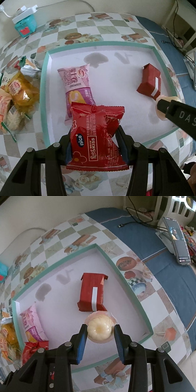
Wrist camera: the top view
Who's farther from the camera here, the dark red wrapped box @ (150,81) or the pink snack pack @ (76,87)? The dark red wrapped box.
How far does the dark red wrapped box @ (150,81) sit from the pink snack pack @ (76,87)? 6 inches.
How big is the depth gap between the surface at (168,58) and the surface at (125,84)? 2 inches.
Quick one: the surface at (39,96) or the surface at (53,92), which is farther out from the camera? The surface at (53,92).
is the surface at (162,129) nearer to camera compared to the surface at (22,116) No.
Report the depth value at the surface at (60,74). 6 inches.
